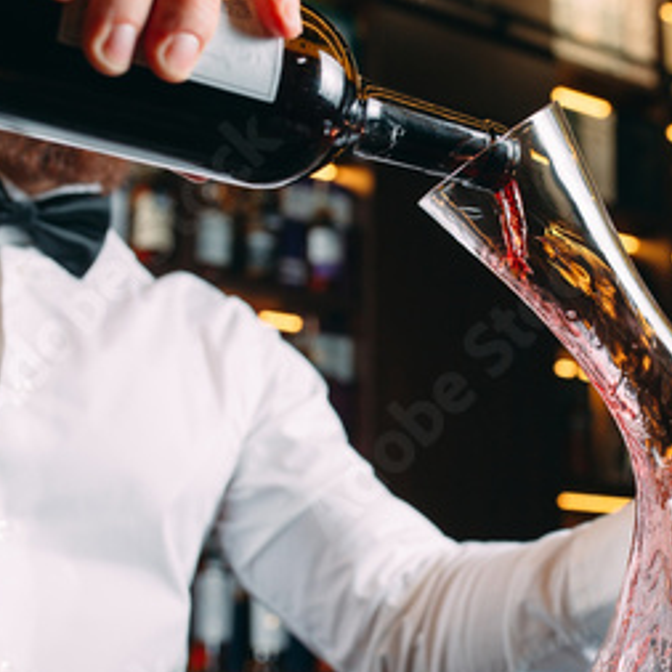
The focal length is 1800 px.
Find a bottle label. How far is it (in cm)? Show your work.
Pixel: (224, 49)
Opposite edges: (62, 19), (282, 59)
Size in pixels = √((282 − 62)² + (59 − 19)²) = 224 px
True size ≈ 8.0 cm
Distance from the camera = focal length × true size / size in pixels = 1800 × 8.0 / 224 = 64.3 cm
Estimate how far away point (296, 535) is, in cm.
115.3
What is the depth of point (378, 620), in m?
1.084
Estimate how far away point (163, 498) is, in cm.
107.9
